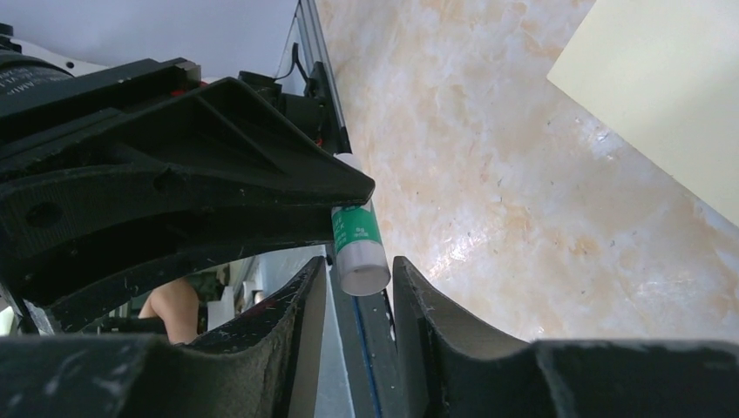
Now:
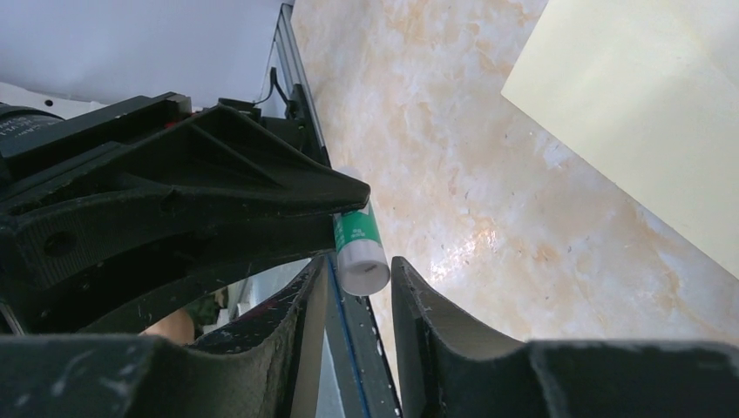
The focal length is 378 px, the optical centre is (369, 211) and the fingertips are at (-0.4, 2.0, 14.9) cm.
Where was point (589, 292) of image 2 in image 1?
[631, 288]
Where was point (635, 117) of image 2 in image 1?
[701, 106]
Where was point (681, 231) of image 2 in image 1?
out of view
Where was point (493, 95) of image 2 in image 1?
[537, 79]
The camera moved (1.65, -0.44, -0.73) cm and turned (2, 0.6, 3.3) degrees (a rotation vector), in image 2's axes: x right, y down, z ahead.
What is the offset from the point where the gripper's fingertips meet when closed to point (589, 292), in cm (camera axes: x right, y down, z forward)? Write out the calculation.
Match in image 1: (631, 288)
Lens distortion: small
Without the rotation = (631, 288) rotated by (-2, -0.6, -3.3) degrees = (631, 286)
Parallax in x = 631 − 589 = 42 px
Pixels from centre = 631 − 369 = 262 px
Depth = (focal length × move right − pixels from centre × move ahead) ÷ parallax = (378 × 1.65 − 262 × (-0.73)) ÷ 42 = (623.7 − (-191.26)) ÷ 42 = 814.96 ÷ 42 = 19.4 cm
Right of the camera = (x − centre x) × depth ÷ focal length = (589 − 369) × 19.4 ÷ 378 = 11.3 cm
Down from the camera = (y − centre y) × depth ÷ focal length = (292 − 211) × 19.4 ÷ 378 = 4.2 cm
From the fingertips = (right, down, depth) − fingertips = (11.3, 4.2, 19.4) − (-0.4, 2.0, 14.9) = (11.7, 2.2, 4.5) cm
Between the fingers? no
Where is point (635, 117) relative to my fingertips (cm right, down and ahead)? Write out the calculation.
Match in image 1: (701, 106)
Lens distortion: small
Without the rotation = (701, 106) rotated by (-2, -0.6, -3.3) degrees = (685, 103)
Parallax in x = 685 − 635 = 50 px
Pixels from centre = 685 − 369 = 316 px
Depth = (focal length × move right − pixels from centre × move ahead) ÷ parallax = (378 × 1.65 − 316 × (-0.73)) ÷ 50 = (623.7 − (-230.68)) ÷ 50 = 854.38 ÷ 50 = 17.1 cm
Right of the camera ≈ 12.2 cm
Down from the camera ≈ -4.3 cm
From the fingertips = (right, down, depth) − fingertips = (12.2, -4.3, 17.1) − (-0.4, 2.0, 14.9) = (12.6, -6.3, 2.2) cm
Between the fingers? no
